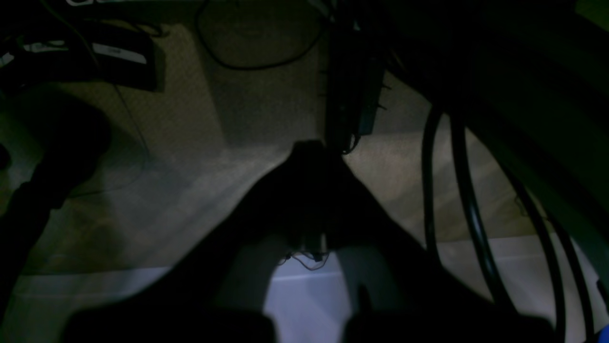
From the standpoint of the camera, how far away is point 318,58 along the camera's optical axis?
56.7cm

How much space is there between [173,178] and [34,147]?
1.169ft

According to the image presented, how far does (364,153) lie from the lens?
0.81 metres

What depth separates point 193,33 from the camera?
0.52 m

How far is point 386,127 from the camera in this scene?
748 mm

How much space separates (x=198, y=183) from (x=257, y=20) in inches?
20.10

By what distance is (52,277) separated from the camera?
115.0 cm

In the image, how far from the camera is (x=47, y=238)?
38.35 inches

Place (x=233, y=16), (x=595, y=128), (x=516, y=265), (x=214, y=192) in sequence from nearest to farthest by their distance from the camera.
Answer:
(x=595, y=128) → (x=233, y=16) → (x=214, y=192) → (x=516, y=265)

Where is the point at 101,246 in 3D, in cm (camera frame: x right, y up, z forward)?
(-83.3, -28.6, 102.2)

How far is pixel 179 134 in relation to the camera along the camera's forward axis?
0.68 m

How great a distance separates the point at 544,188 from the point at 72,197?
112.8cm

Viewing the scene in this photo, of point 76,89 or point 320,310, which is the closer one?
point 76,89

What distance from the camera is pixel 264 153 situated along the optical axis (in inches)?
29.15

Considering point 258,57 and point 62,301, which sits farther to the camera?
point 62,301

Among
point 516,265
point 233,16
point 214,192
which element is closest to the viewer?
point 233,16

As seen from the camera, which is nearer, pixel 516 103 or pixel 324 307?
pixel 516 103

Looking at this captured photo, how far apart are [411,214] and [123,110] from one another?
103.7cm

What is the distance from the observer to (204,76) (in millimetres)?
579

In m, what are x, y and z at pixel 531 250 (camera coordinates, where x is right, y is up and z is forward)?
(1.135, -0.388, 1.306)

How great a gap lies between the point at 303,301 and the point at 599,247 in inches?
45.69

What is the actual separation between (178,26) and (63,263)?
3.987 feet

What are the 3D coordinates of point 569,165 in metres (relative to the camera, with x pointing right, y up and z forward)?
(0.100, 0.003, 0.098)
